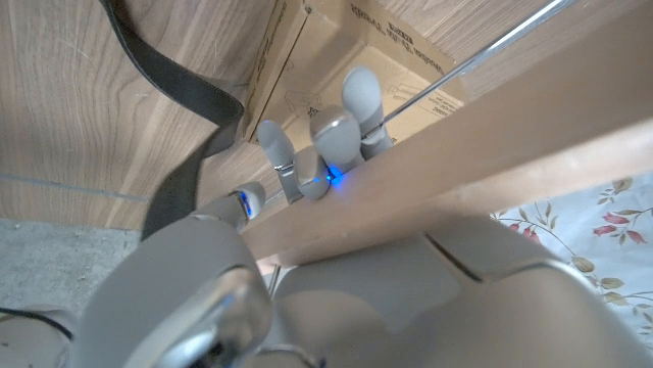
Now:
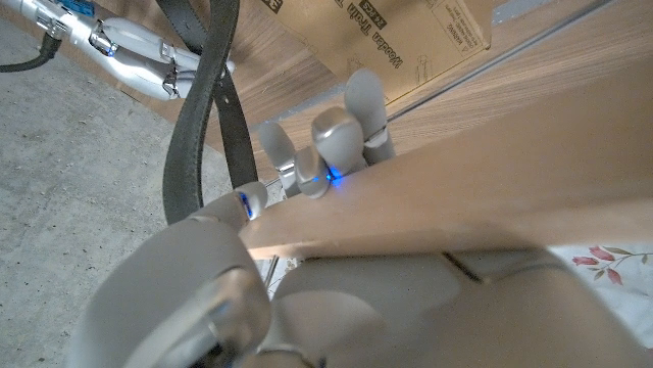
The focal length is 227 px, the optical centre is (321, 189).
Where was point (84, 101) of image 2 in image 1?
[77, 257]
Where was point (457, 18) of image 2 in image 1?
[440, 102]
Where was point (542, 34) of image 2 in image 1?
[500, 69]
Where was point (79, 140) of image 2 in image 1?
[83, 298]
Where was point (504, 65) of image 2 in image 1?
[474, 97]
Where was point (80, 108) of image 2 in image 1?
[75, 266]
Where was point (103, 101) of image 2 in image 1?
[96, 247]
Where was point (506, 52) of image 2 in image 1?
[474, 89]
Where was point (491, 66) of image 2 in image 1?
hidden
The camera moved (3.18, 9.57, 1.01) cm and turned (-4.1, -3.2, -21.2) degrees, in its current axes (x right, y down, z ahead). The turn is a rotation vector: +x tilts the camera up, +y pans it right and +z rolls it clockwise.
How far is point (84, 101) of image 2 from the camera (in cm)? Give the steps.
In image 1: (77, 257)
Lens distortion: small, but non-square pixels can throw off triangulation
Estimated depth: about 56.4 cm
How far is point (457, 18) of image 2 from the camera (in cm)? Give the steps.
In image 1: (440, 102)
Lens distortion: small, but non-square pixels can throw off triangulation
Estimated depth: about 20.2 cm
